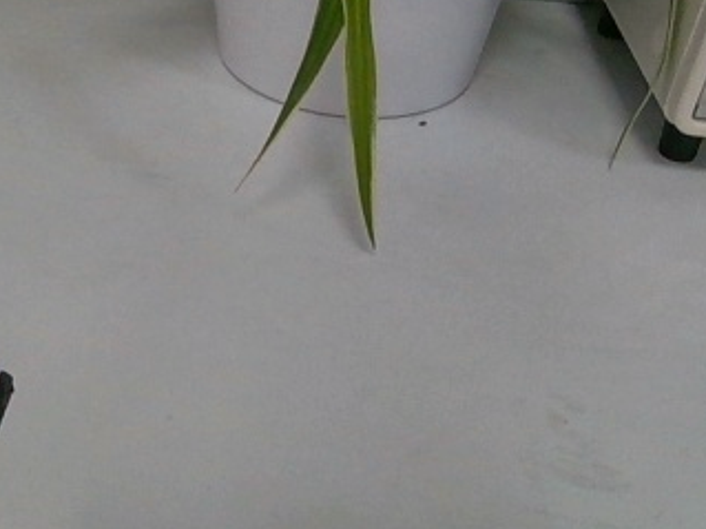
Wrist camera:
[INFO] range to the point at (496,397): 30.3 centimetres.
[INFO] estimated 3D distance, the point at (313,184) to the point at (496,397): 13.5 centimetres.
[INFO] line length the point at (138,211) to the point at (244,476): 14.1 centimetres.
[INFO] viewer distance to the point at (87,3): 53.6 centimetres.
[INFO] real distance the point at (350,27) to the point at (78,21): 28.2 centimetres.
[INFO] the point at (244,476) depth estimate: 26.4 centimetres.
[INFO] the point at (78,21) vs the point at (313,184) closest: The point at (313,184).
